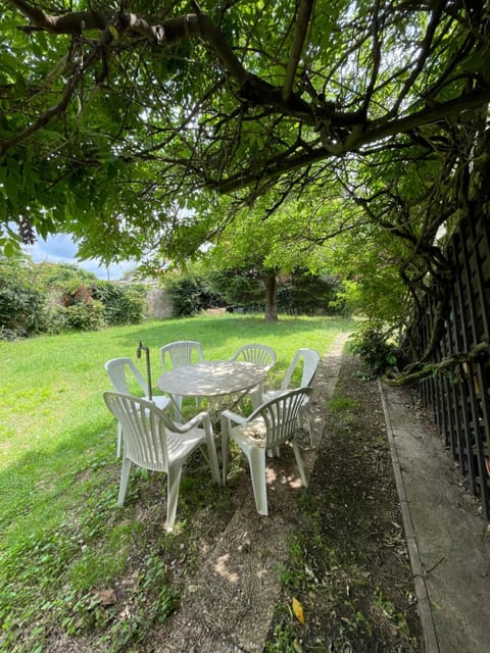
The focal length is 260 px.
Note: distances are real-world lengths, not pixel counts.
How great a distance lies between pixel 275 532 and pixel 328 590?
15.5 inches

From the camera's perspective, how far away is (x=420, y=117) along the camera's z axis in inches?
41.8

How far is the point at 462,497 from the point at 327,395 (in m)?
1.84

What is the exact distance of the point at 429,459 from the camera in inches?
87.7

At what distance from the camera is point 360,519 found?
1.70 m

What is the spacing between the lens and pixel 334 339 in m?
7.14

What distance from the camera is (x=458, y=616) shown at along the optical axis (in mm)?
1187

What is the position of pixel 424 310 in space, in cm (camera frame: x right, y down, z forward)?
(203, -18, 297)

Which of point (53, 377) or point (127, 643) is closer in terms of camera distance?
point (127, 643)

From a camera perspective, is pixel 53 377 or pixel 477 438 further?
pixel 53 377

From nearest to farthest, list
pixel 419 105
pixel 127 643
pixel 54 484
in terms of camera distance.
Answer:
pixel 127 643 → pixel 419 105 → pixel 54 484

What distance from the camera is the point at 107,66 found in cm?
78

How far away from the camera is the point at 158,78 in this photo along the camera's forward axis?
1.21 m

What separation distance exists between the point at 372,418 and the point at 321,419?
558 millimetres

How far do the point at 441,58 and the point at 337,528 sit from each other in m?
2.73

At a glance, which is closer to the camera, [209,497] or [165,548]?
[165,548]

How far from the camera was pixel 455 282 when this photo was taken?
2209 mm

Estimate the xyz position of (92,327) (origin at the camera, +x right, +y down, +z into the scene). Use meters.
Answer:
(-5.59, 0.02, 9.60)

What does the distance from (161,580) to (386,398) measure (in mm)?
3034

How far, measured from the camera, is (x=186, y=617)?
123cm

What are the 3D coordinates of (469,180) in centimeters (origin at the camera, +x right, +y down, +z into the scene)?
(159, -104, 187)

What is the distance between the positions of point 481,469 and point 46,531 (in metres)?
2.88

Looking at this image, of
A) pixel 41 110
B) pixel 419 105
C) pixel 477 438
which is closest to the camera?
pixel 41 110
